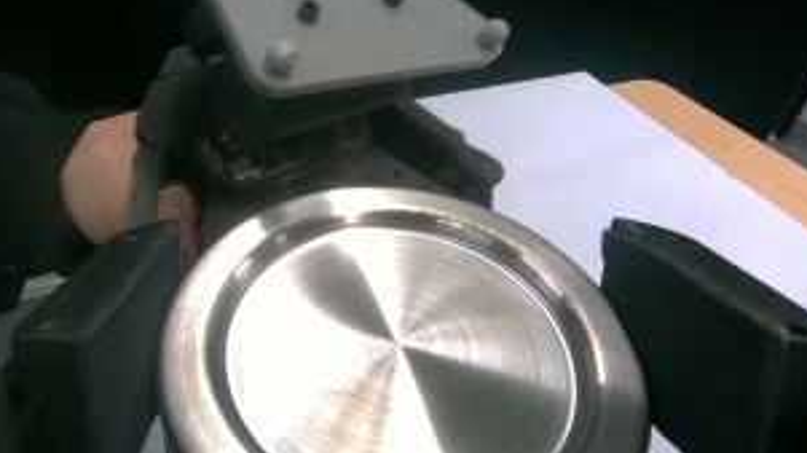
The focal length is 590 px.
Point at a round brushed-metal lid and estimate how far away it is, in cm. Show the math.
Position in the image: (406, 390)
Opposite edges: (162, 364), (634, 364)
Span in the image = 634 - 162 = 472 px
Actual span ≈ 6.4 cm
Depth = focal length × actual span / span in the image = 590 × 6.4 / 472 = 8.0 cm
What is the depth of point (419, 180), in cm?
17.7
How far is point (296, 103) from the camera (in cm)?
13.3
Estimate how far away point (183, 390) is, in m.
0.073
